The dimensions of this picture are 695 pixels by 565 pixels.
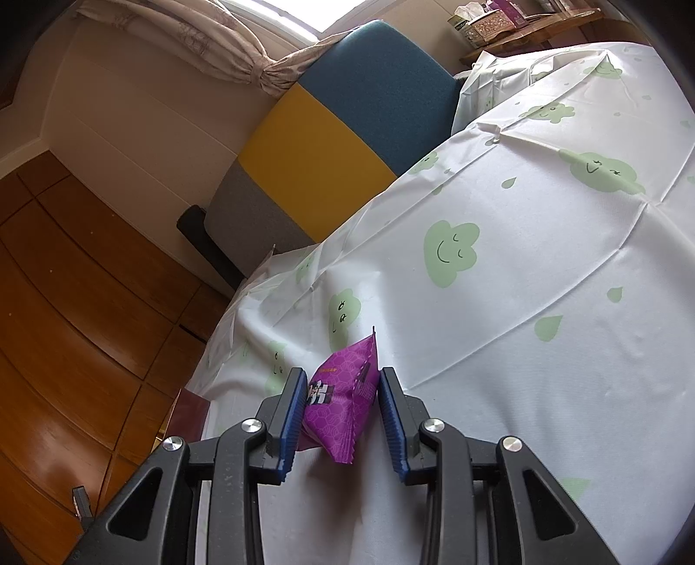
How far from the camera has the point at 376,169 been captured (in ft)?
2.435

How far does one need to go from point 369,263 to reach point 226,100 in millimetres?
1177

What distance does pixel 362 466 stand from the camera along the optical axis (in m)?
0.111

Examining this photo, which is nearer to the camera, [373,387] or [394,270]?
[373,387]

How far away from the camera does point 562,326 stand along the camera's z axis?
0.076 m

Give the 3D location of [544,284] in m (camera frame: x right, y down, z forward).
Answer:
(0.090, -0.009, 0.092)

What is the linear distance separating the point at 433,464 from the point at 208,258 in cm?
133.6

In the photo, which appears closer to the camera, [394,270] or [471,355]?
[471,355]

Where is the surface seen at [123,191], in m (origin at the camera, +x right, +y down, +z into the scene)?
(-1.303, -0.681, 1.099)

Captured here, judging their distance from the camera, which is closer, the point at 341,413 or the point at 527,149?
the point at 341,413

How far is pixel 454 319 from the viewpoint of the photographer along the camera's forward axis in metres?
0.126

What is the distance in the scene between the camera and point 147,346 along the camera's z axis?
41.43 inches

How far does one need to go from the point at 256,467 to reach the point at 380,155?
2.724 feet

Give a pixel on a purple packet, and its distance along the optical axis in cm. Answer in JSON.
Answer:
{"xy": [341, 402], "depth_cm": 10.3}

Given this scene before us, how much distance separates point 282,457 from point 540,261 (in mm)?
134

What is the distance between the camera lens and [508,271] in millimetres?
113

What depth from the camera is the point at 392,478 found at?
0.095 metres

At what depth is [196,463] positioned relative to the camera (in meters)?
0.063
